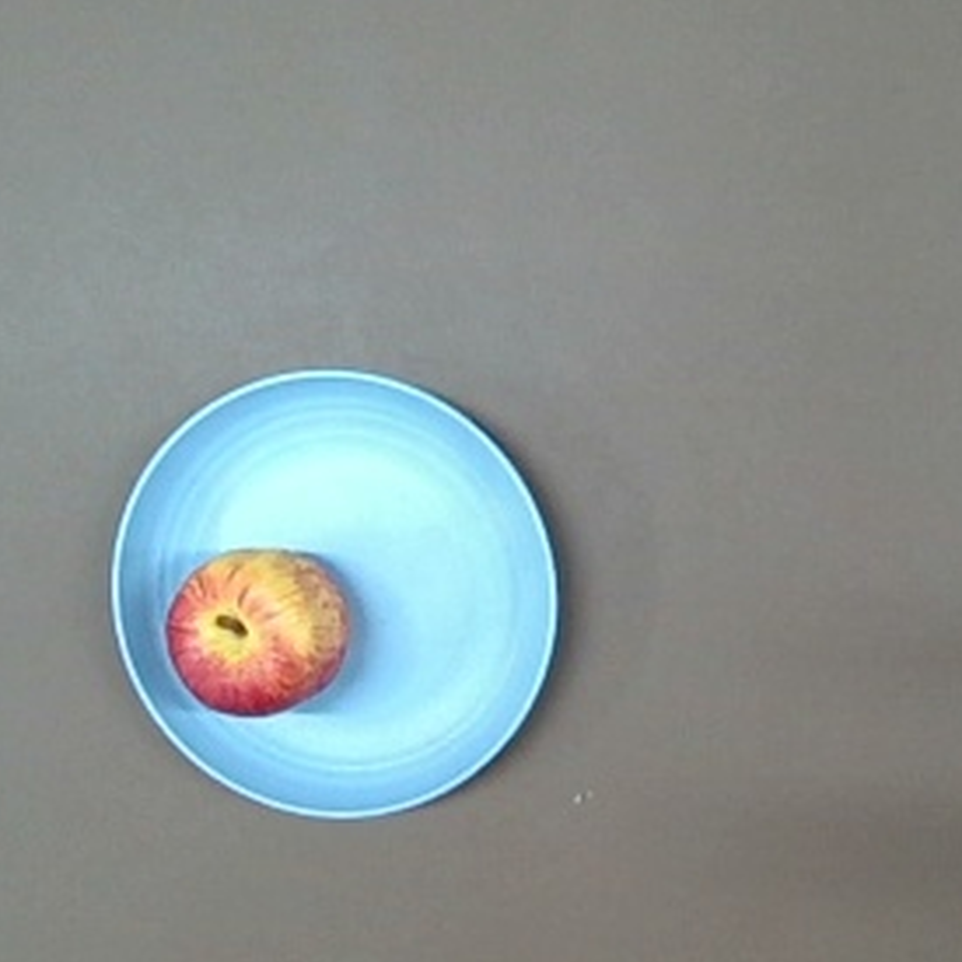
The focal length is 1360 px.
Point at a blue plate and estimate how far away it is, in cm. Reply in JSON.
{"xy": [351, 470], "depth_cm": 61.1}
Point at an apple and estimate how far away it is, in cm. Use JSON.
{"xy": [260, 617], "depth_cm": 56.4}
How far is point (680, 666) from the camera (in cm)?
62.6
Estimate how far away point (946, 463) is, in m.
0.609
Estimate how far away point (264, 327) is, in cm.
60.8
